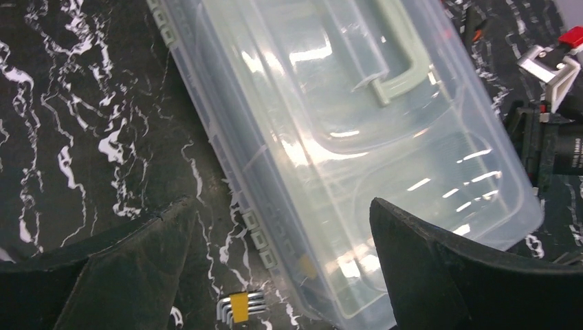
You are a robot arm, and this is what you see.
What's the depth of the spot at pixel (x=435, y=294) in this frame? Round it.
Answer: ~9 cm
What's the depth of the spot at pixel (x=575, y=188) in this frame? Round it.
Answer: ~52 cm
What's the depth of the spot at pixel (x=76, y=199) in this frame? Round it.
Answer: ~35 cm
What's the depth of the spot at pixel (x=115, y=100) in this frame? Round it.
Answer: ~38 cm
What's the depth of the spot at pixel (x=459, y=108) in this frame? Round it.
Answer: ~23 cm
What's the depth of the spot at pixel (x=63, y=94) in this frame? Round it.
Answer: ~37 cm
